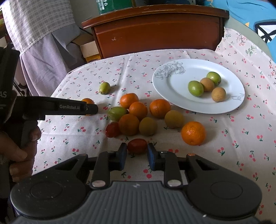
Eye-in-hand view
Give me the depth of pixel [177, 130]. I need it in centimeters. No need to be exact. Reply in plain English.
Pixel [177, 130] has a depth from the camera of 19 centimetres.
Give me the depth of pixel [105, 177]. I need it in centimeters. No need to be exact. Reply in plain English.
Pixel [105, 177] has a depth from the camera of 6 centimetres.
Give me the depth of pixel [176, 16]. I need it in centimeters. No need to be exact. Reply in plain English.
Pixel [176, 16] has a depth from the camera of 30 centimetres.
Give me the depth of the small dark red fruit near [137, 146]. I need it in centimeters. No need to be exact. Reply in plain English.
The small dark red fruit near [137, 146] has a depth from the camera of 14 centimetres.
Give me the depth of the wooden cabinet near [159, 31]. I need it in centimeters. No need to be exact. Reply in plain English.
The wooden cabinet near [159, 31] has a depth from the camera of 35 centimetres.
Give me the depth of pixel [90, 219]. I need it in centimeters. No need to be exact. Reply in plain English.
Pixel [90, 219] has a depth from the camera of 3 centimetres.
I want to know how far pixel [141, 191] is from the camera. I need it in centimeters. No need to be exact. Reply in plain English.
The camera's distance to pixel [141, 191] comes out to 5 centimetres.
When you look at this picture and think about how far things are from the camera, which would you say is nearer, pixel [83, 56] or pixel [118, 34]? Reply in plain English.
Looking at pixel [83, 56] and pixel [118, 34], what sits nearer the lens is pixel [118, 34].
